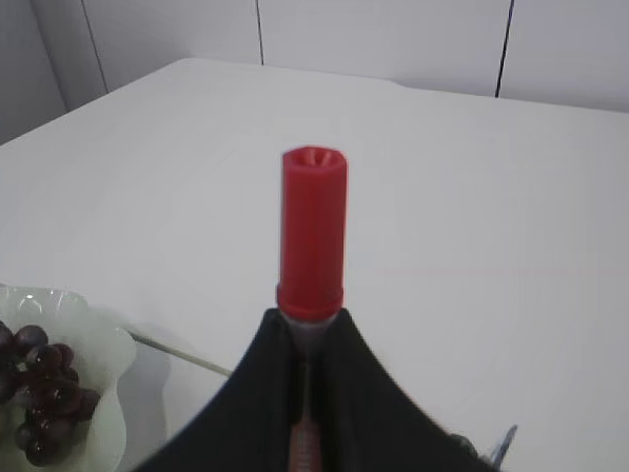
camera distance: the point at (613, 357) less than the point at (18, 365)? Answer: No
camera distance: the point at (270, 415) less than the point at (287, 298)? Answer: Yes
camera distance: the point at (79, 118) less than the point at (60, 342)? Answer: No
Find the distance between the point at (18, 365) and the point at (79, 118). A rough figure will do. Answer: 54 centimeters
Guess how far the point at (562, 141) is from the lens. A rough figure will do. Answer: 61 centimeters
